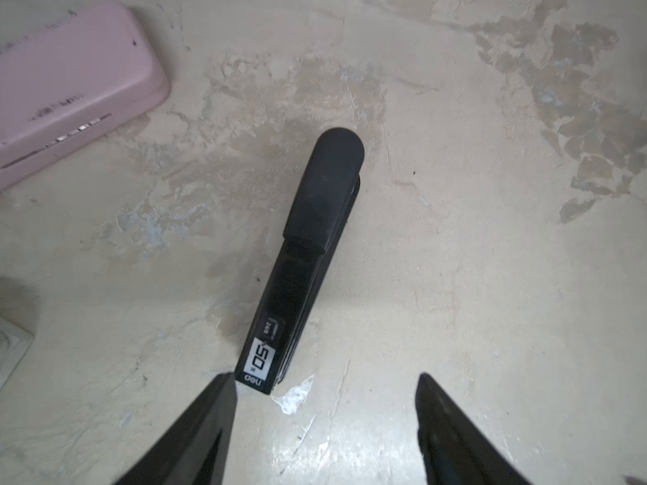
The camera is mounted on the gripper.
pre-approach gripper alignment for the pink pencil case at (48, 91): 17.3 cm to the left, then 8.6 cm up.
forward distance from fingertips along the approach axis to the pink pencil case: 13.5 cm.
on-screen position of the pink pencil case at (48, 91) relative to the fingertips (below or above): Above.
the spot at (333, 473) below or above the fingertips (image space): Below.
